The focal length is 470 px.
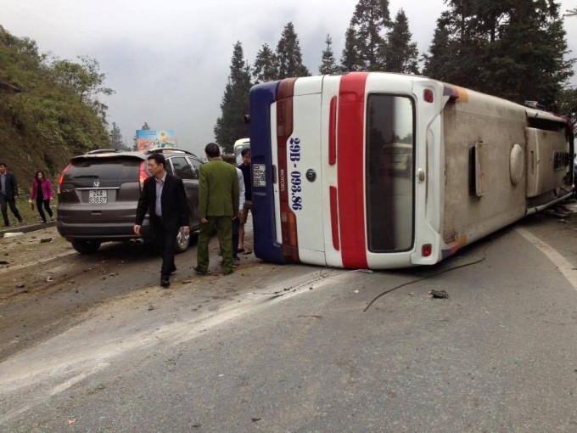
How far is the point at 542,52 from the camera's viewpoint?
70.7 feet

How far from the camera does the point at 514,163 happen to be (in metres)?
7.71

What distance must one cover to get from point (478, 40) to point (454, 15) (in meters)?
3.93

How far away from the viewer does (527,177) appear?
8.52 metres

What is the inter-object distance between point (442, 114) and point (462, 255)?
2.50 metres

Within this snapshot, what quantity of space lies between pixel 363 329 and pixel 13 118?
22.4 m

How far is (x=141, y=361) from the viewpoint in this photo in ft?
11.7

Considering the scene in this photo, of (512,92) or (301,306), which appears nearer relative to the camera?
(301,306)

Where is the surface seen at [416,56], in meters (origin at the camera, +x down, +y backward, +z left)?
(-16.82, -49.62, -13.43)

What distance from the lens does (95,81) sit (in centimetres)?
3612

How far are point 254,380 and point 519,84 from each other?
23238mm

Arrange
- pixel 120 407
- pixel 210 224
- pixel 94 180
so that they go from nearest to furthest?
pixel 120 407, pixel 210 224, pixel 94 180

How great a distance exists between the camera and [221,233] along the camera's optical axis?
251 inches

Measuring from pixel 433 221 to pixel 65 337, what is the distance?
392cm

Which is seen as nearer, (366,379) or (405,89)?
(366,379)

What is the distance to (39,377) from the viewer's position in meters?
3.42

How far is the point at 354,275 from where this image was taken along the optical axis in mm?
5559

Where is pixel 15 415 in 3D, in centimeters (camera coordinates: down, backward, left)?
(121, -288, 166)

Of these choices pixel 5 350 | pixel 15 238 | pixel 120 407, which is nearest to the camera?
pixel 120 407

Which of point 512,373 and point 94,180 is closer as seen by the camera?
point 512,373

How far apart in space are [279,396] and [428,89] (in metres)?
3.70

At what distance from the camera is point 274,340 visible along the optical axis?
3.82 meters

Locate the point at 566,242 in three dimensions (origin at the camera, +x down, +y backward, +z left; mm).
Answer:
(435, -7938, -4675)
